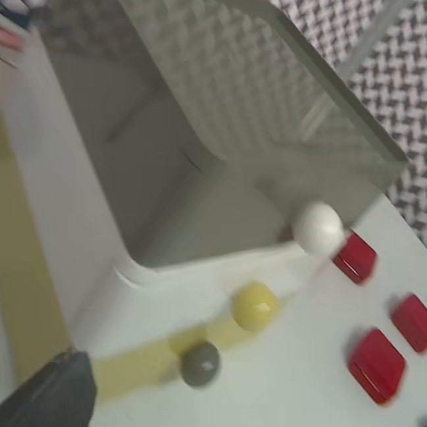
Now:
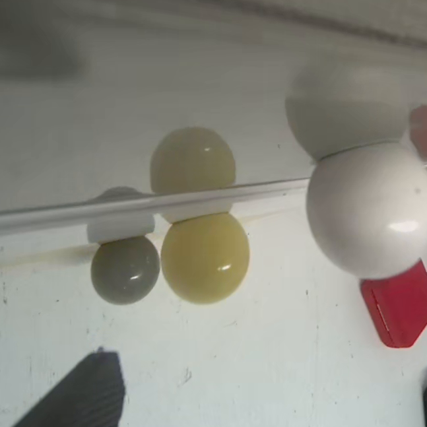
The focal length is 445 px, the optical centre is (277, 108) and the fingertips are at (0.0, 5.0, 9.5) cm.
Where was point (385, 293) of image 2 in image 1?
[364, 362]
